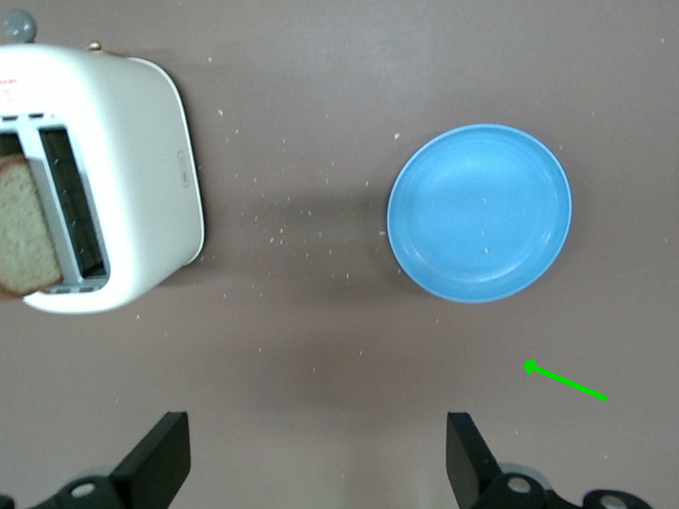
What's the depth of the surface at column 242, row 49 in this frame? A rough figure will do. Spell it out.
Four hundred sixty-four millimetres
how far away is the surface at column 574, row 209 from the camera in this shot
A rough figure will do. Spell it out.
Four hundred eighty-six millimetres
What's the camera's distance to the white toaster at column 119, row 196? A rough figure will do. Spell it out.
Three hundred sixty millimetres
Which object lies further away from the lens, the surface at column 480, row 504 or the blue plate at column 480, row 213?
The blue plate at column 480, row 213
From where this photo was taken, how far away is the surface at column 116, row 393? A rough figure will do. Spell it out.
Six hundred eighteen millimetres
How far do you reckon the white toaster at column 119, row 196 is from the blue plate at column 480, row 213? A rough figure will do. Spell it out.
Three hundred sixty-five millimetres
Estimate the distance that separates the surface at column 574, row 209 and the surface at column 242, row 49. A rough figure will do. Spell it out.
Four hundred six millimetres
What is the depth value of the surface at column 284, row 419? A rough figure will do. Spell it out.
Six hundred eight millimetres
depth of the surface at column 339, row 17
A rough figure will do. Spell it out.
Four hundred forty-seven millimetres
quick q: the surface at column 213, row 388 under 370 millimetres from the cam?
Nope
